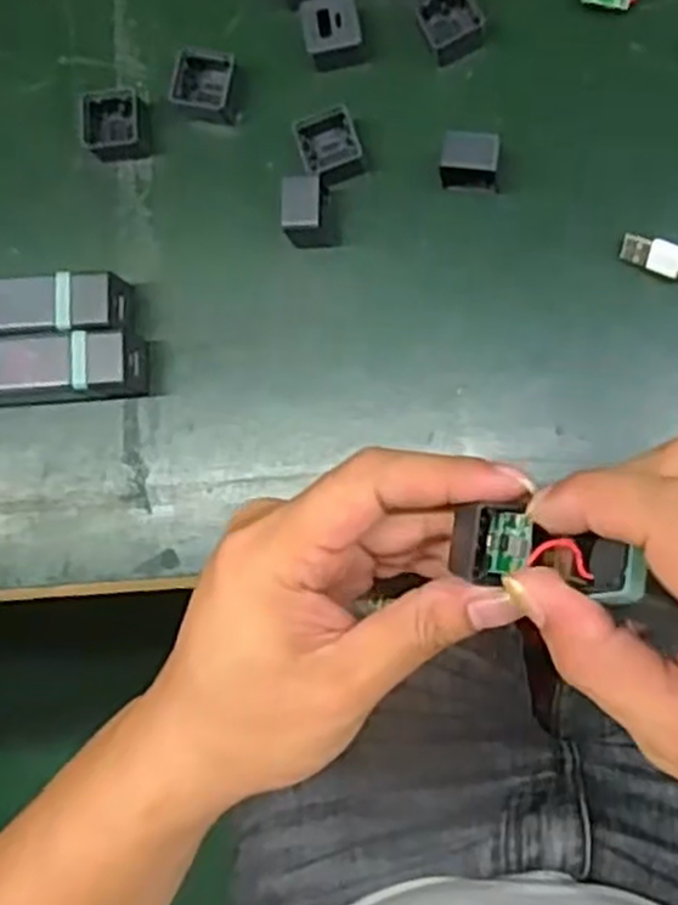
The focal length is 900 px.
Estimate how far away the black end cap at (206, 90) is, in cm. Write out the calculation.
Edge pixels: (204, 49), (204, 120)
True size ~ 3.2 cm
Apparent size = 120 - 49 = 71 px
Distance = focal length * true size / apparent size = 900 * 3.2 / 71 = 40.6 cm
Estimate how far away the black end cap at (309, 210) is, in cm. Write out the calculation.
Edge pixels: (300, 174), (308, 248)
True size ~ 3.2 cm
Apparent size = sqrt((308 - 300)**2 + (248 - 174)**2) = 74 px
Distance = focal length * true size / apparent size = 900 * 3.2 / 74 = 38.9 cm
